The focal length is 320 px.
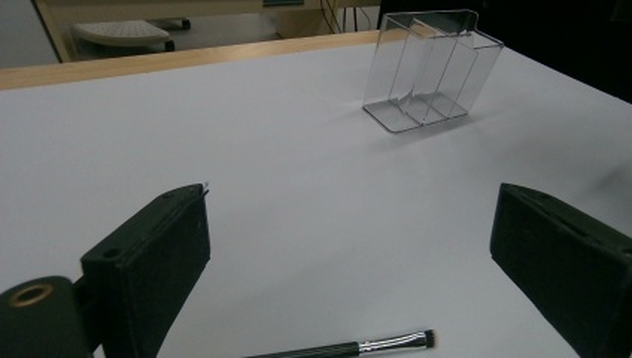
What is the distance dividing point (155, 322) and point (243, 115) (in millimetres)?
279

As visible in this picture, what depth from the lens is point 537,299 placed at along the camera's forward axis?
0.258 ft

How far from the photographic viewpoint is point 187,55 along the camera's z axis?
1.473 ft

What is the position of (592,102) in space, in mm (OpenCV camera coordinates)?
(402, -110, 464)

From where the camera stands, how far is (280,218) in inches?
9.35

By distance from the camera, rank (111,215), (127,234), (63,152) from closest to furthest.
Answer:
1. (127,234)
2. (111,215)
3. (63,152)

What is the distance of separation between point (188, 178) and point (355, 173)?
0.139 metres

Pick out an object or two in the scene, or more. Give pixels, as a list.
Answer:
- thin black brush [351, 348]

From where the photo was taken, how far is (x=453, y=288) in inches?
8.35

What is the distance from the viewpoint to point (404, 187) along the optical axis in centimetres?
27.9

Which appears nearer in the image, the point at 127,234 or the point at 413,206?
the point at 127,234

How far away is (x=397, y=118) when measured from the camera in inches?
12.69

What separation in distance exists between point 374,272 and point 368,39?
492 mm

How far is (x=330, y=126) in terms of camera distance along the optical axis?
0.333 meters

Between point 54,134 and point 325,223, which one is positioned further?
point 54,134

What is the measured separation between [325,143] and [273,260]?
0.447 ft

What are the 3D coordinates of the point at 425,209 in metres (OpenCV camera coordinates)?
(0.090, 0.026, 0.262)

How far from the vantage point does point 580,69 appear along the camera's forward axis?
2.765 ft
